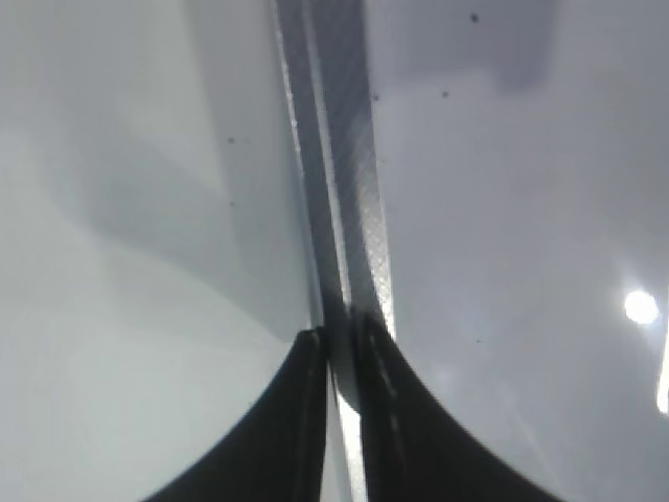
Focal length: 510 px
The z-distance from the camera to the spot at (x=128, y=461) is 5.7 inches.
Between the spot at (x=226, y=296) and the spot at (x=481, y=415), the object deeper in the scene is the spot at (x=481, y=415).
From where the picture was taken, the spot at (x=344, y=481) is about 6.0 inches away.
Measured from the camera, the spot at (x=376, y=342) is 4.3 inches away.
Measured from the camera, the spot at (x=363, y=137) is 4.3 inches away.
The spot at (x=54, y=100) lies at roughly 4.2 inches from the camera.
In the real scene, the spot at (x=128, y=461) and the spot at (x=54, y=100) are separated by 3.9 inches, point to point.
